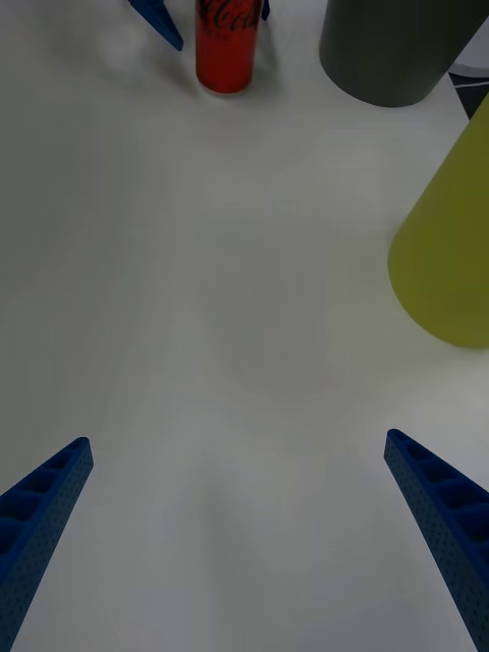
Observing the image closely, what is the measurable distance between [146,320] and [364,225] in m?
0.25

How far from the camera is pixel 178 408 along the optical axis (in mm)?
320

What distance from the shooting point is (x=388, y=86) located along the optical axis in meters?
0.47

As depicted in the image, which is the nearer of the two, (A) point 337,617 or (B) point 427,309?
(A) point 337,617

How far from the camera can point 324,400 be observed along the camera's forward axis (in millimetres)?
345

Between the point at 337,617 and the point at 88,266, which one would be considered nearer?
the point at 337,617

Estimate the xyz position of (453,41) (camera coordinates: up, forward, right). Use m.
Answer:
(0.310, 0.425, 0.229)

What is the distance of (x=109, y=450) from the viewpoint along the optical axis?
0.982ft

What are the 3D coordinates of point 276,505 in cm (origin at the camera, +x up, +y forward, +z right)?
(-13.6, 30.7, 2.8)

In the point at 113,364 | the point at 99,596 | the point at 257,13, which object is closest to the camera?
the point at 99,596

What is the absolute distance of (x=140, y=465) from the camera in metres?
0.30

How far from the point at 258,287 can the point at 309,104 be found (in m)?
0.26

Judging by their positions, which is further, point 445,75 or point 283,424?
point 445,75

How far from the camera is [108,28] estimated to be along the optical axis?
18.10 inches

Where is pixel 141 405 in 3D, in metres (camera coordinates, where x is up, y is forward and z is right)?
(-0.060, 0.315, -0.078)

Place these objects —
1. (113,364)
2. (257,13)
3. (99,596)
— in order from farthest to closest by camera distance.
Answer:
(257,13) > (113,364) > (99,596)

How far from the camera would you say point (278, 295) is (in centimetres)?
37.1

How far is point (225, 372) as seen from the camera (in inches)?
13.27

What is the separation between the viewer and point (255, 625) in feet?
0.91

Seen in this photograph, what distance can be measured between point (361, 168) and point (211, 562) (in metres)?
0.42

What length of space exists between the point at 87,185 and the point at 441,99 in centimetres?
46.3

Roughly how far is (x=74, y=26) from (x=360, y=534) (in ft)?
1.96

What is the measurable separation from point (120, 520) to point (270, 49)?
1.793 feet
